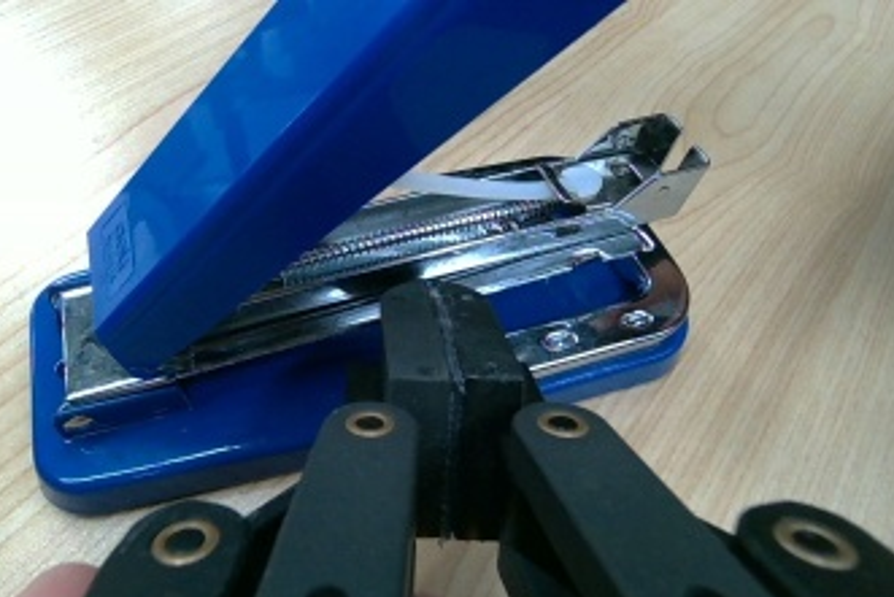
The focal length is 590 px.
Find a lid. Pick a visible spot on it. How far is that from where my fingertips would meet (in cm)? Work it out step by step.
Where the fingertips would meet: at (422, 334), depth ~ 11.2 cm
Lid: at (355, 79), depth ~ 6.4 cm
Forward = object depth - fingertip depth = 6.4 - 11.2 = -4.8 cm
Right of the fingertips ~ -1.2 cm
Down from the fingertips ~ -2.9 cm
Straight-line distance = sqrt(forward**2 + right**2 + down**2) = sqrt((-4.8)**2 + (-1.2)**2 + (-2.9)**2) = 5.7 cm
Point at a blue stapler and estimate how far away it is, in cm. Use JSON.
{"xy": [220, 260], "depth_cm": 8.0}
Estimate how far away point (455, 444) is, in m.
0.063
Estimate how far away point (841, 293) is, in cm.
14.4
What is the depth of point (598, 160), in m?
0.115
